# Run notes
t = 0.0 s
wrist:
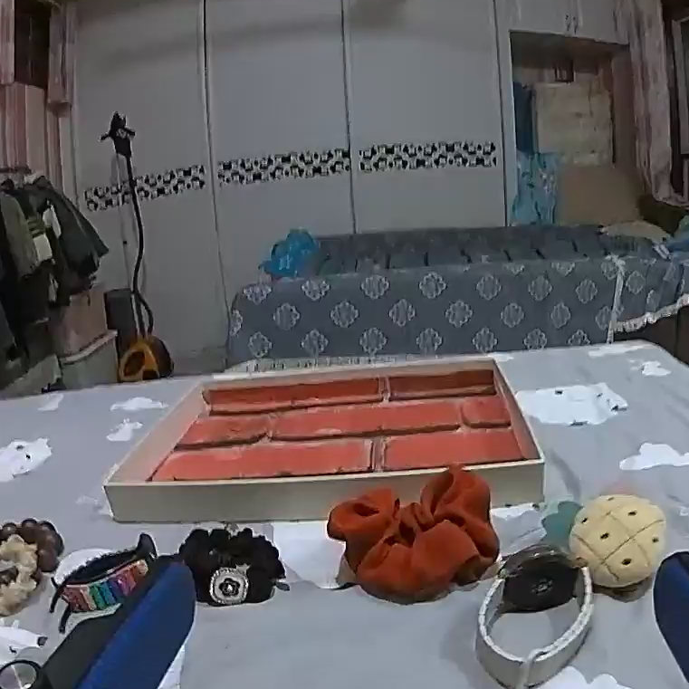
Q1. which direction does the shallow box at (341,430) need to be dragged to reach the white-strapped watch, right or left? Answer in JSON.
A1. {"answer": "right"}

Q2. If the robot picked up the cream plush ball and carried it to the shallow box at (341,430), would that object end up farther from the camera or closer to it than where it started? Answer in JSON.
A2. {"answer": "farther"}

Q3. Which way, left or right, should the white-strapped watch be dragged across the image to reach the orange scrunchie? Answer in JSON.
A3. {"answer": "left"}

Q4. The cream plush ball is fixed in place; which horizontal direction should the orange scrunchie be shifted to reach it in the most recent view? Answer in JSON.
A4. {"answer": "right"}

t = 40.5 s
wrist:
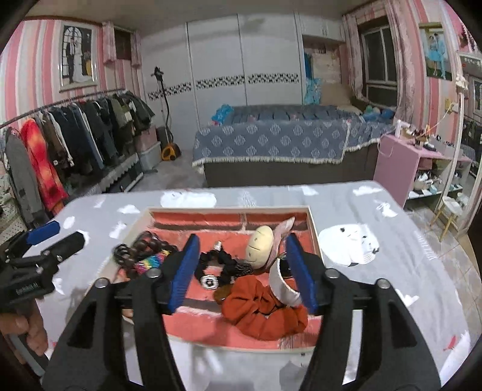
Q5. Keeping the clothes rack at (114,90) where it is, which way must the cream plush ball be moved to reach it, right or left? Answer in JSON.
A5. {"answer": "left"}

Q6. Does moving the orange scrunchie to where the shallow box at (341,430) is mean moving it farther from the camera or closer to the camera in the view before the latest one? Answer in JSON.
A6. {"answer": "farther"}

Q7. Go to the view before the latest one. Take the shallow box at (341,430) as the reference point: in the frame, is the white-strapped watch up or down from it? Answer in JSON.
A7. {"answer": "down"}

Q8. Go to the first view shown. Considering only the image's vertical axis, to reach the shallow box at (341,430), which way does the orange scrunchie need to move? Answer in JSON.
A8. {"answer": "up"}

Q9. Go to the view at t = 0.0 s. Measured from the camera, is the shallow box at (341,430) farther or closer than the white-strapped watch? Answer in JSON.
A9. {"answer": "farther"}

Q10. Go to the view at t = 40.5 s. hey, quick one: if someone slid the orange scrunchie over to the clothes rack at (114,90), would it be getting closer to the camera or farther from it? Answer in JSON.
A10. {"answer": "farther"}

